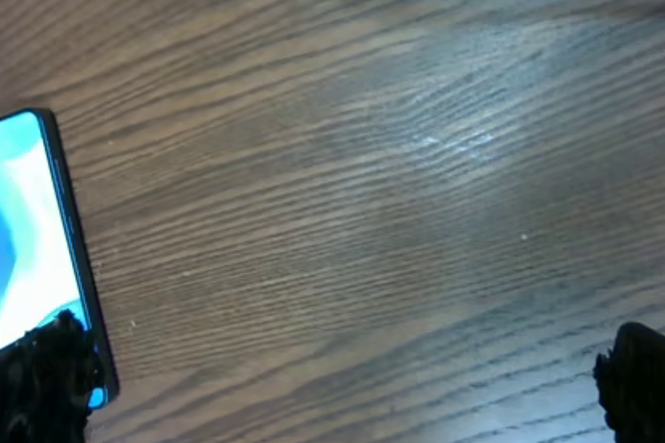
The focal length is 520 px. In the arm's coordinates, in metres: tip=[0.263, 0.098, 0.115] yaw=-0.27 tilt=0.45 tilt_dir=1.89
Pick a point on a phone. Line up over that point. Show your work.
Phone: pixel (16, 209)
Spot straight below the gripper: (440, 224)
Offset right in the image ≈ -0.220 m
Offset up in the image ≈ -0.004 m
Image right, in the arm's axes = (cos(yaw), sin(yaw)) = (cos(-0.27), sin(-0.27)) = (0.964, -0.267)
Image up, in the arm's axes = (-sin(yaw), cos(yaw)) = (0.267, 0.964)
Move = offset right × image right + offset up × image up = -0.220 × (0.964, -0.267) + (-0.004) × (0.267, 0.964) = (-0.213, 0.055) m
Target = tip + move = (0.263, 0.098) + (-0.213, 0.055) = (0.050, 0.153) m
Length of the move = √((-0.213)² + 0.055²) = 0.220 m
Lined up to begin with (within 0.02 m)? 0.220 ≥ 0.02, so no
